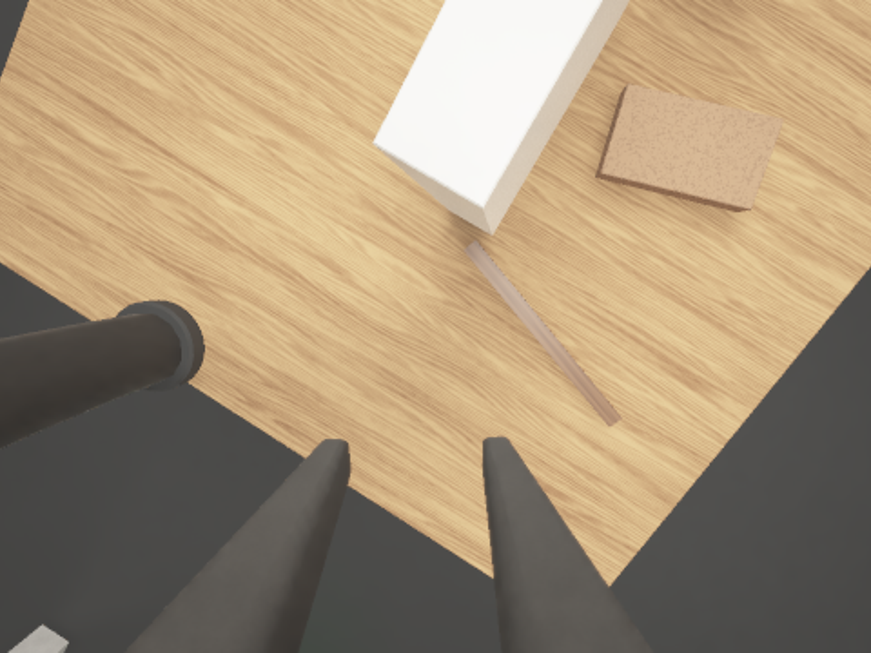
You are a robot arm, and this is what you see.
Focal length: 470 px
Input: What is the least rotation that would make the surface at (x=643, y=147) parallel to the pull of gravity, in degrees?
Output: 90
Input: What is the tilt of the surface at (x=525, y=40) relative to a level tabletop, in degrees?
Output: 0
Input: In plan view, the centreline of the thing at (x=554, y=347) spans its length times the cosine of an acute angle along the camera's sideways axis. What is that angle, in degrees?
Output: 50
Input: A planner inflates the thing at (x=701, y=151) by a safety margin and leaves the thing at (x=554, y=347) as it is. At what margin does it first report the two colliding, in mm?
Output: 111
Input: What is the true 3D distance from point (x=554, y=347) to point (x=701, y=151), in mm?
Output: 193
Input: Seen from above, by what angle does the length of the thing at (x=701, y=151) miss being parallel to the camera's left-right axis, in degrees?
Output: 14
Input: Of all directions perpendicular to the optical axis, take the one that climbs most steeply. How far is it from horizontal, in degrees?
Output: 12
